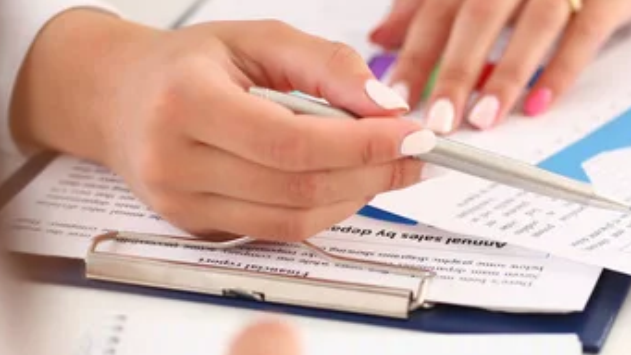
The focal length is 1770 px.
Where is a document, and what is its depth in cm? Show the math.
Pixel: (378, 241)
Edges: (6, 208), (594, 285)
Size in pixels = √((594 - 6)² + (285 - 208)²) = 593 px
Physical size ≈ 21.2 cm
Distance = focal length × physical size / size in pixels = 1770 × 21.2 / 593 = 63.3 cm
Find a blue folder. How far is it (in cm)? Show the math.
Pixel: (417, 320)
Edges: (23, 254), (628, 281)
Size in pixels = √((628 - 23)² + (281 - 254)²) = 606 px
Physical size ≈ 20.5 cm
Distance = focal length × physical size / size in pixels = 1770 × 20.5 / 606 = 59.9 cm
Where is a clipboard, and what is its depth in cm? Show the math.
Pixel: (317, 291)
Edges: (23, 257), (628, 280)
Size in pixels = √((628 - 23)² + (280 - 257)²) = 605 px
Physical size ≈ 20.8 cm
Distance = focal length × physical size / size in pixels = 1770 × 20.8 / 605 = 60.9 cm
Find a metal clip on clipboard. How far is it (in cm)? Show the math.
Pixel: (254, 280)
Edges: (87, 257), (424, 298)
Size in pixels = √((424 - 87)² + (298 - 257)²) = 339 px
Physical size ≈ 11.7 cm
Distance = focal length × physical size / size in pixels = 1770 × 11.7 / 339 = 61.1 cm
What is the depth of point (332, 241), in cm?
64.2
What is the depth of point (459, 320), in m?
0.60
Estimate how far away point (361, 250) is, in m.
0.64
